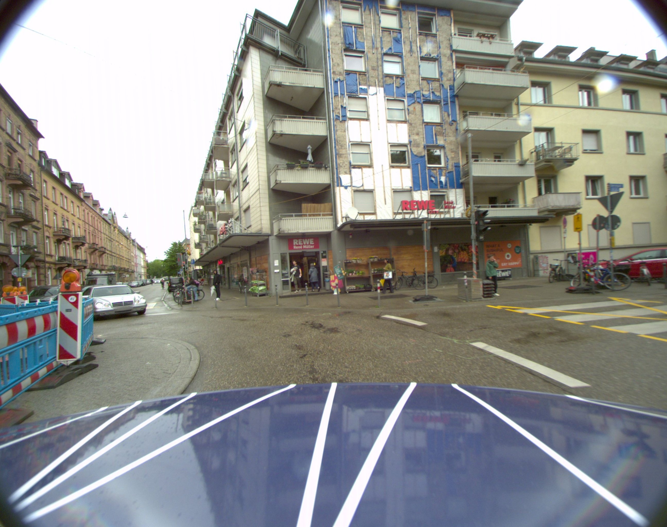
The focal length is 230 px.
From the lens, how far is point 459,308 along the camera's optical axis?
26.1 ft

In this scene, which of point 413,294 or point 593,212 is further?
point 593,212

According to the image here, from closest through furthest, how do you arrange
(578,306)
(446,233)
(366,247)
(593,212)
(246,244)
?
(578,306) < (366,247) < (446,233) < (246,244) < (593,212)

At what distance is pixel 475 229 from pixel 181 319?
11933 mm

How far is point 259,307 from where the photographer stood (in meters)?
10.9

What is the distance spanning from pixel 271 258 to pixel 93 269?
157 feet

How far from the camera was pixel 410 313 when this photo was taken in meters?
7.76

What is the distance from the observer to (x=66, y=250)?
32.0 metres

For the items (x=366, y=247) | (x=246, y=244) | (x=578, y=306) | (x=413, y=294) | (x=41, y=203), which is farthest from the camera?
(x=41, y=203)

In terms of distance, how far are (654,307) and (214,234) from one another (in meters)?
30.7

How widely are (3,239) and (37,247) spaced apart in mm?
2379

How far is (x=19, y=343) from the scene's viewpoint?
305cm

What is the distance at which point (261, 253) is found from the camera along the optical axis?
14671mm

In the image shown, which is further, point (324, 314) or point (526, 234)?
point (526, 234)

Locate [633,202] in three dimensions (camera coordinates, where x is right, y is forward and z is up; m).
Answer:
(21.68, 16.99, 4.59)

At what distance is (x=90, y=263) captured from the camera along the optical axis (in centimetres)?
4062

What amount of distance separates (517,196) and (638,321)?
1255 cm

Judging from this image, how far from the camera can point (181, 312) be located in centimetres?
1167

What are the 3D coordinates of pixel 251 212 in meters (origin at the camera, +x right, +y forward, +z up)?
(-5.09, 14.37, 3.31)

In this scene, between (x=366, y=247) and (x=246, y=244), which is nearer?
(x=366, y=247)

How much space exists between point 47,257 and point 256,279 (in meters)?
29.7

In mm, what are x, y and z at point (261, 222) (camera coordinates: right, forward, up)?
(-4174, 13237, 2471)

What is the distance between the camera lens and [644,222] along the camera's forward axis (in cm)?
1714
